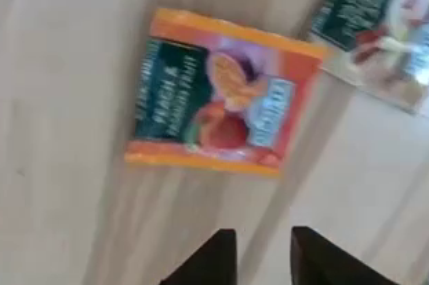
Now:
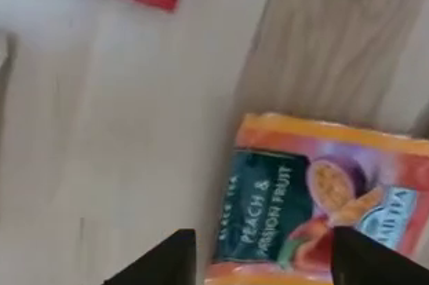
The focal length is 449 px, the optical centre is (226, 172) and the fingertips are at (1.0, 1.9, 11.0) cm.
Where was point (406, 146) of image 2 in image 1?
[285, 45]
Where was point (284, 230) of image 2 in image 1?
[190, 112]
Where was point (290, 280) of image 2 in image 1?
[197, 158]
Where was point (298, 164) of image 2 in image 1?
[200, 54]
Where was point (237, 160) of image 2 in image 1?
[151, 48]
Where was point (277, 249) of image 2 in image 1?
[185, 129]
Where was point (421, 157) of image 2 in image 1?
[296, 55]
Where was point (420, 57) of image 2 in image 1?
out of view
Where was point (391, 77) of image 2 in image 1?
out of view
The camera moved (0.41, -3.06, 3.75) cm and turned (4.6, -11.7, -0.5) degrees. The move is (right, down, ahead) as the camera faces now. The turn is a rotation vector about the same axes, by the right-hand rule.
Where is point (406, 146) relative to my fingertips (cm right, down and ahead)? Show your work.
Match in image 1: (285, 45)
Lens distortion: small
Without the rotation = (285, 45) rotated by (-4.6, 11.7, 0.5) degrees = (381, 79)
Parallax in y = 79 - 146 = -67 px
Pixels from centre = 79 - 172 = -93 px
Depth = (focal length * move down - pixels from centre * move ahead) / parallax = (449 * (-3.06) - (-93) * 3.75) / (-67) = (-1373.94 - (-348.75)) / (-67) = -1025.19 / (-67) = 15.3 cm
Right of the camera = (x - centre x) * depth / focal length = (406 - 226) * 15.3 / 449 = 6.1 cm
Down from the camera = (y - centre y) * depth / focal length = (146 - 172) * 15.3 / 449 = -0.9 cm
Offset = (right, down, depth) - fingertips = (6.1, -0.9, 15.3) - (1.0, 1.9, 11.0) = (5.1, -2.8, 4.3) cm
Between the fingers? no
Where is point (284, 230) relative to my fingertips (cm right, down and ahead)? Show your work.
Match in image 1: (190, 112)
Lens distortion: small
Without the rotation = (190, 112) rotated by (-4.6, 11.7, 0.5) degrees = (282, 148)
Parallax in y = 148 - 230 = -82 px
Pixels from centre = 148 - 172 = -24 px
Depth = (focal length * move down - pixels from centre * move ahead) / parallax = (449 * (-3.06) - (-24) * 3.75) / (-82) = (-1373.94 - (-90)) / (-82) = -1283.94 / (-82) = 15.7 cm
Right of the camera = (x - centre x) * depth / focal length = (284 - 226) * 15.7 / 449 = 2.0 cm
Down from the camera = (y - centre y) * depth / focal length = (230 - 172) * 15.7 / 449 = 2.0 cm
Offset = (right, down, depth) - fingertips = (2.0, 2.0, 15.7) - (1.0, 1.9, 11.0) = (1.0, 0.1, 4.7) cm
Between the fingers? no
